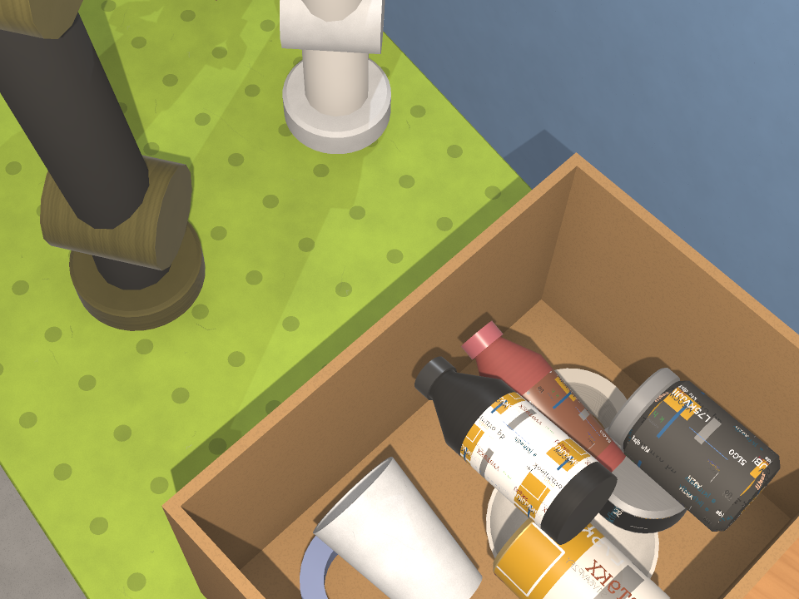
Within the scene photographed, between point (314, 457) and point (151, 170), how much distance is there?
0.263 m

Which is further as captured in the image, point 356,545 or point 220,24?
point 220,24

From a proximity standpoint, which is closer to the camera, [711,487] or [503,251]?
[711,487]

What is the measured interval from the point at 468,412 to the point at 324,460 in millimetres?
167

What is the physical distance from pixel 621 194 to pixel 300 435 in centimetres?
29.5

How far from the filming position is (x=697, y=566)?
1.029 meters

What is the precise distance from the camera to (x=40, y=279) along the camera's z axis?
114.2 centimetres

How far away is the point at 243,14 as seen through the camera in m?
1.287

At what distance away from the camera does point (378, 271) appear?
1153 mm

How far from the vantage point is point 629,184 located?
163.2 centimetres

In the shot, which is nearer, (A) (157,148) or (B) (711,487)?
(B) (711,487)

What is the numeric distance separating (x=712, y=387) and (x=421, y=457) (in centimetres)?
24.6

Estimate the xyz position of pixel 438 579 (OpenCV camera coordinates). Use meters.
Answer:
(0.028, 0.206, 0.928)

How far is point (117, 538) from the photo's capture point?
1033mm

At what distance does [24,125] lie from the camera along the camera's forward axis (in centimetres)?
84.9

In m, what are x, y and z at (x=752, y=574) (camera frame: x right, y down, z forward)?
(0.225, 0.175, 0.806)

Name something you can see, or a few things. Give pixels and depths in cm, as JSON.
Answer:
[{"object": "jar", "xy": [693, 449], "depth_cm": 89.4}, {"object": "cup", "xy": [397, 539], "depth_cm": 92.3}]

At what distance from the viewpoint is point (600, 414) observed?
1076mm
